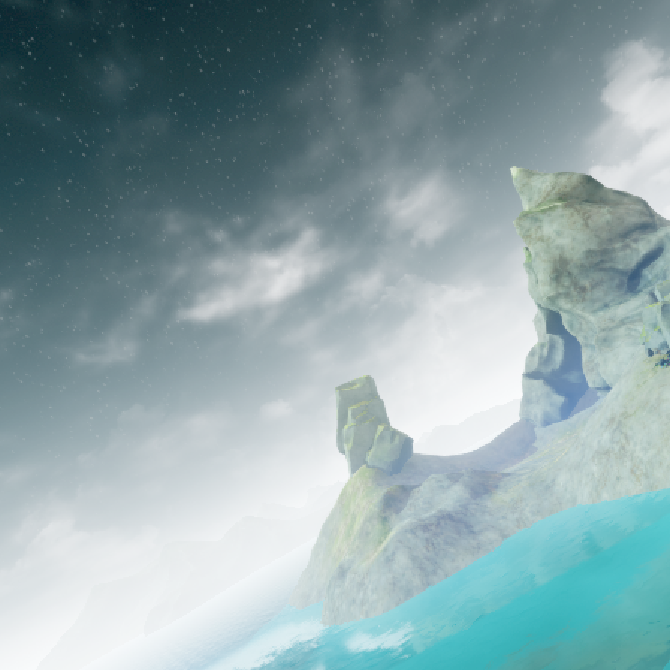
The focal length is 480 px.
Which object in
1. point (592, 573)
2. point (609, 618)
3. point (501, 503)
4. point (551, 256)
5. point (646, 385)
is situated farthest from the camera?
point (551, 256)

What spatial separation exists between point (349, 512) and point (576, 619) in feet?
135

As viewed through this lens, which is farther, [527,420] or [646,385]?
[527,420]

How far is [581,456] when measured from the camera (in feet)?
126

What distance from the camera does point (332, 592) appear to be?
4396 centimetres

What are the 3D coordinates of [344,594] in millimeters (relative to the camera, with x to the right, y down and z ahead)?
(956, 24386, 42127)

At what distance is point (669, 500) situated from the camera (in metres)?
28.6

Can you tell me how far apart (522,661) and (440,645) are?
5.69 metres

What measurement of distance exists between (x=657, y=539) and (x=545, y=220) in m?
36.2

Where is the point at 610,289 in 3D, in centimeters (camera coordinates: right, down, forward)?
(2810, -432, 4892)

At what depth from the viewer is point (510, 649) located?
27576 millimetres

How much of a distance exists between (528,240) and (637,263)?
11.3 metres

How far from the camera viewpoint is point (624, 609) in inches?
950

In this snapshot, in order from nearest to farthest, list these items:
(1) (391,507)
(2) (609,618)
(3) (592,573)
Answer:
(2) (609,618) < (3) (592,573) < (1) (391,507)

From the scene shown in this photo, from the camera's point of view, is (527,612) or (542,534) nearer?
(527,612)

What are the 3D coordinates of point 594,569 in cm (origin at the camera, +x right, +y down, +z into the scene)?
(1696, 1533, 2924)

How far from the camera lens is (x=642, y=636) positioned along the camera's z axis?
22.7 m

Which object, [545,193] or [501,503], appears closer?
[501,503]

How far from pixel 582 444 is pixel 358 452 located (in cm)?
3761

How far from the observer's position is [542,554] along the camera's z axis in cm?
3464

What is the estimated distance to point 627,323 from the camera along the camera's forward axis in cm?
4369

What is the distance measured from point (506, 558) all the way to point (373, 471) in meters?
31.9

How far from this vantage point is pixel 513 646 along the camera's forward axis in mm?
27638
